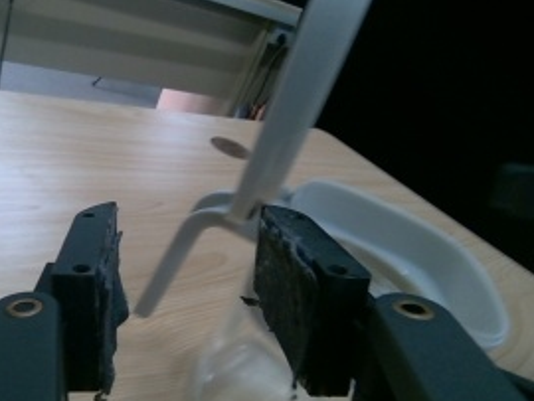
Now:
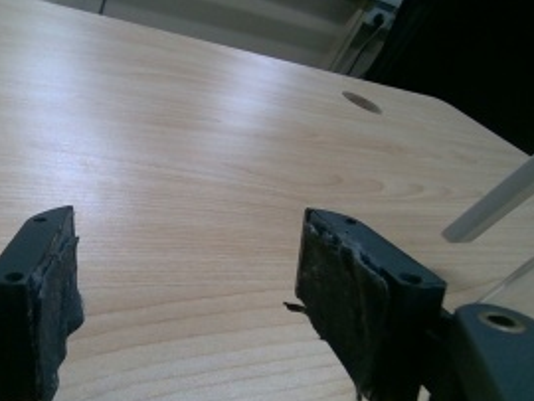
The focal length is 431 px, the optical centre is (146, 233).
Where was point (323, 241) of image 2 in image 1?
on the gripper
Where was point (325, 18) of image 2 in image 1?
[232, 40]
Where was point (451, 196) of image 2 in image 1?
hidden
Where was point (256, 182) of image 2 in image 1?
hidden
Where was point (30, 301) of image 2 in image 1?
on the gripper
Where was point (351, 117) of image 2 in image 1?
[211, 170]
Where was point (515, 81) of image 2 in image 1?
[387, 106]
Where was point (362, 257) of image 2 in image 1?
on the gripper
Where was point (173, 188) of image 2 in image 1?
out of view
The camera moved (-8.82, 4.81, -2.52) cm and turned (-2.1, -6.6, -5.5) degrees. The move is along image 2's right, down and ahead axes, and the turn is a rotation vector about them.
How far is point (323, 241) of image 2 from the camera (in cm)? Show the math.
Match in image 1: it moves with the camera, so can't triangulate
Estimated depth ≈ 9.4 cm
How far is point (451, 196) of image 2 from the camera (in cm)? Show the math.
Match in image 1: hidden, so can't triangulate
Estimated depth ≈ 34.9 cm
